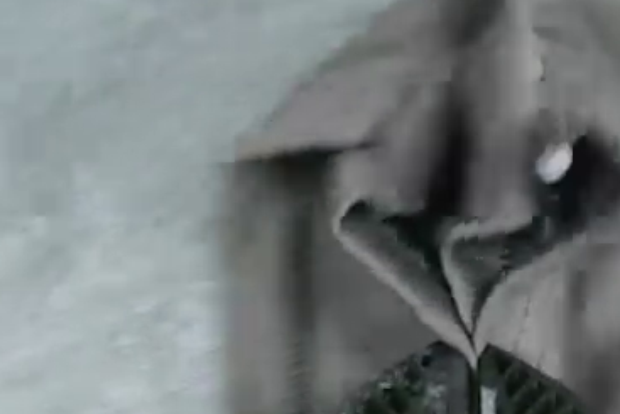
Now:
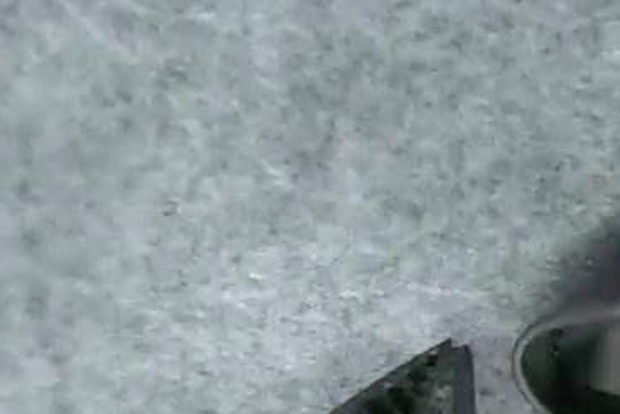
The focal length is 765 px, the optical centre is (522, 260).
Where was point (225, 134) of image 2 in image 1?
out of view
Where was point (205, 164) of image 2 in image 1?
out of view
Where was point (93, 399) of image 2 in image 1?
out of view
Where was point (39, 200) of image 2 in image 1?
out of view
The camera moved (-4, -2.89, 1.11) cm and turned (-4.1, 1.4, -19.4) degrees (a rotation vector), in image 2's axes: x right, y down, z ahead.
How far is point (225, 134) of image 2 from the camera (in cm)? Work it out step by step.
Match in image 1: out of view, so can't triangulate
Depth: about 11.8 cm
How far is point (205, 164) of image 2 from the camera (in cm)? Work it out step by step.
Match in image 1: out of view, so can't triangulate
Depth: about 12.0 cm
